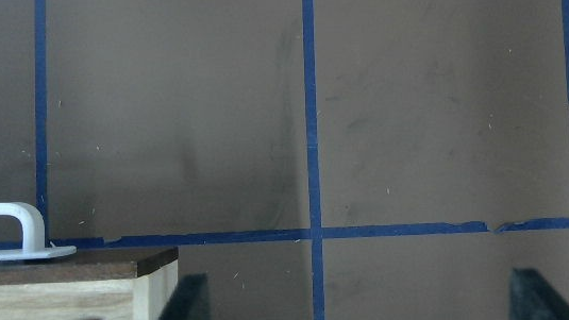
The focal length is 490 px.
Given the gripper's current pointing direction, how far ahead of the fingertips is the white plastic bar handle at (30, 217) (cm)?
13.7 cm
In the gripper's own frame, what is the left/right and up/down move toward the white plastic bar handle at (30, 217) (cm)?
left 19.0 cm / down 2.7 cm
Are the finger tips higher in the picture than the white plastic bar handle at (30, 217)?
no
